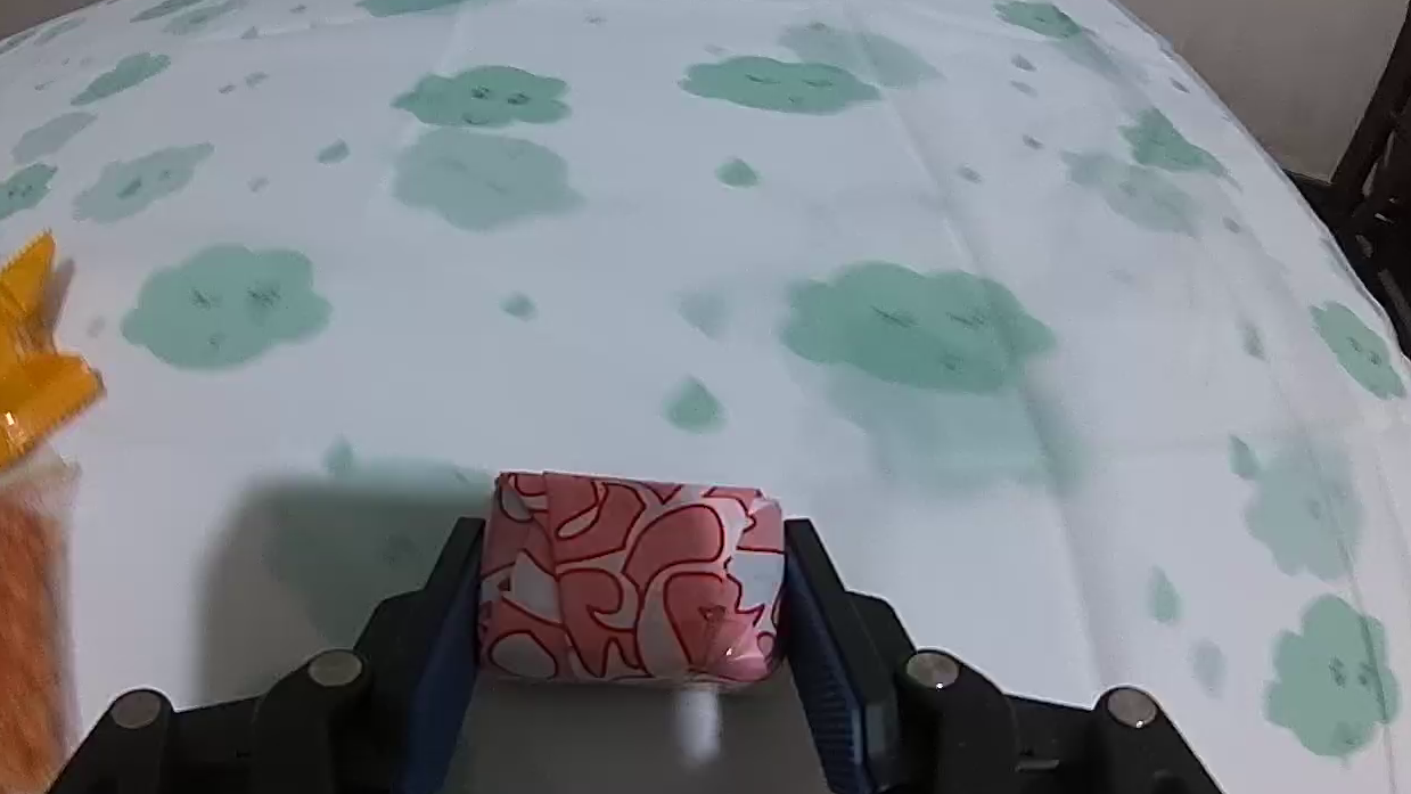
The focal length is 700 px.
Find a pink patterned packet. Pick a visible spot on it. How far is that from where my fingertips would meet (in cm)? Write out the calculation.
Where the fingertips would meet: pixel (636, 542), depth ≈ 12.9 cm
Pink patterned packet: pixel (603, 576), depth ≈ 10.0 cm
Forward = object depth - fingertip depth = 10.0 - 12.9 = -2.9 cm
Right of the fingertips ≈ -0.5 cm
Down from the fingertips ≈ -0.3 cm
Total distance = sqrt(forward^2 + right^2 + down^2) = sqrt((-2.9)^2 + (-0.5)^2 + (-0.3)^2) = 3.0 cm
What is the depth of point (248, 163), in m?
0.218
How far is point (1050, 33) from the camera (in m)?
0.295
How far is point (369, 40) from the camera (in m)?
0.278
